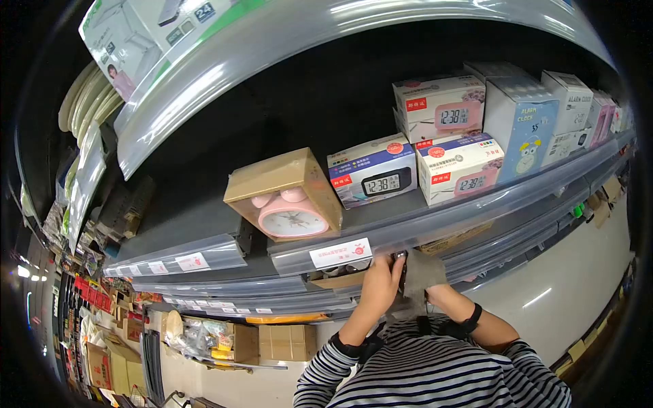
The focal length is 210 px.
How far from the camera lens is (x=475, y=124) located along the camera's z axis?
0.23 metres

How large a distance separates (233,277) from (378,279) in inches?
16.16

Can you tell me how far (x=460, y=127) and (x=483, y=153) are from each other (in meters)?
0.05

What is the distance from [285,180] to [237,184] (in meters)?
0.08

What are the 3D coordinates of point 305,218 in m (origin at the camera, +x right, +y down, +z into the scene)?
(-0.030, 0.023, 0.315)

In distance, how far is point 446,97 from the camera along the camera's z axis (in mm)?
201

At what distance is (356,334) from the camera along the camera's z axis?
32.7 cm

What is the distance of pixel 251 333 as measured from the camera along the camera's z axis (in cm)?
131.0

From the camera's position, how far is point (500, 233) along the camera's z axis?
1.488ft

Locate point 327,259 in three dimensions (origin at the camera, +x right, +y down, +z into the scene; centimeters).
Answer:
(0.4, 9.1, 33.2)

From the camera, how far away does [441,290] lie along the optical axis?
315 mm

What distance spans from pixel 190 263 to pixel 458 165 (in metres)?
0.48

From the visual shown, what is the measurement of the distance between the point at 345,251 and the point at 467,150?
0.773ft

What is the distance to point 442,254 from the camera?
0.49 meters

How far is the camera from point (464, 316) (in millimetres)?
290

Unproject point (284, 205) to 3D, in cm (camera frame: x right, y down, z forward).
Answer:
(-5.5, 0.2, 27.8)

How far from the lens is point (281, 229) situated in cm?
32.9
